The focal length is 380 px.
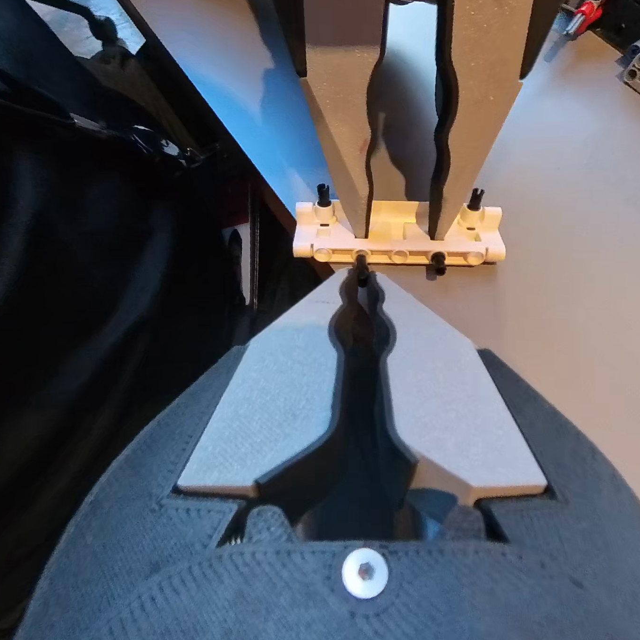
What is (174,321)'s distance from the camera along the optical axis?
0.199 m

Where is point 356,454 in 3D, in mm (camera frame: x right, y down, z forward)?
(15, 51, 144)

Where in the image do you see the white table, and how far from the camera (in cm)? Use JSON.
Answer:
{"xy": [597, 349], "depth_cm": 14.4}

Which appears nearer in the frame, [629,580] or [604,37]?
[629,580]

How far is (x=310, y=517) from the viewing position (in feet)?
0.455

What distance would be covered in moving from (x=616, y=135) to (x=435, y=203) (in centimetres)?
11.8

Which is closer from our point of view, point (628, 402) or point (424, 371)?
point (424, 371)

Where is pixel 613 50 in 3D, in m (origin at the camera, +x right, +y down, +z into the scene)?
(0.163, -0.149, 0.189)

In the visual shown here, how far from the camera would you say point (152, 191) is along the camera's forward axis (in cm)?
19.7

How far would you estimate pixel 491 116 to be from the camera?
122 millimetres

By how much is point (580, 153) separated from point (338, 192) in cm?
12.7

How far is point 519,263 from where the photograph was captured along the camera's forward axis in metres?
0.158

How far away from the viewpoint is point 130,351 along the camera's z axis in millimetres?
175

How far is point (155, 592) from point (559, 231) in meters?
0.186

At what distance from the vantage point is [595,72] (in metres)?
0.186

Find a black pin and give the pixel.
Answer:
(361, 268)

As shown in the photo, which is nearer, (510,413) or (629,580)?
(629,580)

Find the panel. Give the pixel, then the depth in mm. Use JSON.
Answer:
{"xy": [492, 236], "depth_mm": 156}

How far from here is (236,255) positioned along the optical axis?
0.257 m

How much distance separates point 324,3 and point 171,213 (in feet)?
0.421
